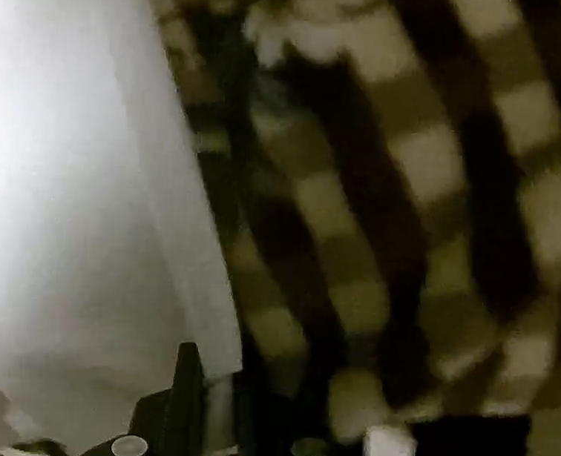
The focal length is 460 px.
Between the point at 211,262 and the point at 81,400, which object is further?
the point at 81,400

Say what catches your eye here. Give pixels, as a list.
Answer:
- tablecloth [519,109]

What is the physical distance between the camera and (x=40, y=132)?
12.8 centimetres

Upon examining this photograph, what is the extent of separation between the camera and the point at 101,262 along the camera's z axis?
137 mm

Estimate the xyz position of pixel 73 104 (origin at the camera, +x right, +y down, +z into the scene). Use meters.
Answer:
(-0.059, -0.037, 0.122)

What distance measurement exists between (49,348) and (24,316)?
1.6 cm

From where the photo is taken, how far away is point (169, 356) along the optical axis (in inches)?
5.44

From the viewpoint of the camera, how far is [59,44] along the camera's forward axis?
0.385 ft

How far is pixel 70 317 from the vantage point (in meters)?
0.148

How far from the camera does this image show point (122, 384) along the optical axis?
14.9cm

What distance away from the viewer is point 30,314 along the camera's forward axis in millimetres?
154

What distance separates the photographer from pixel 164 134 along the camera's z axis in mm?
112

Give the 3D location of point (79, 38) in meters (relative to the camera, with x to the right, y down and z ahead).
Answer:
(-0.056, -0.055, 0.115)

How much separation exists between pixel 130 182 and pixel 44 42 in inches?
2.05

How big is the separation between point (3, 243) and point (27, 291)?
0.020 metres

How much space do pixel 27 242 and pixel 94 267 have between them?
0.099ft
